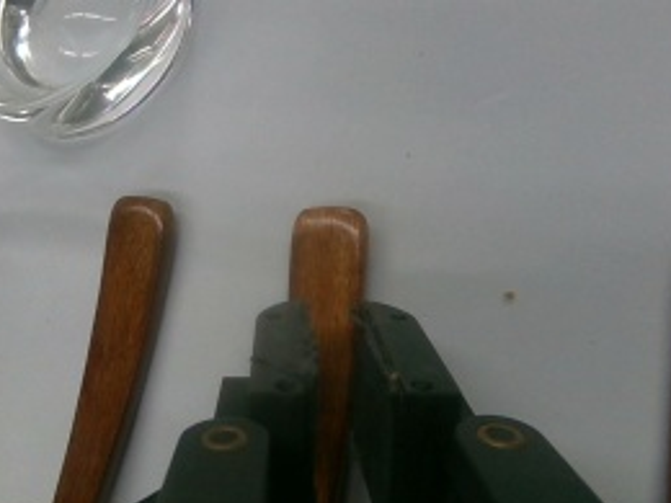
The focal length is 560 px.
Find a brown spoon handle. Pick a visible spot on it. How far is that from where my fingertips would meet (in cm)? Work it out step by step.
Where the fingertips would meet: at (326, 343), depth ≈ 11.2 cm
Brown spoon handle: at (143, 217), depth ≈ 12.8 cm
Forward = object depth - fingertip depth = 12.8 - 11.2 = 1.6 cm
Right of the fingertips ≈ -4.0 cm
Down from the fingertips ≈ -2.8 cm
Distance = sqrt(forward^2 + right^2 + down^2) = sqrt(1.6^2 + (-4.0)^2 + (-2.8)^2) = 5.1 cm
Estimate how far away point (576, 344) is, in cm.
10.4
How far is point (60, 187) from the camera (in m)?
0.15
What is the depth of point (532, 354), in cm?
10.6
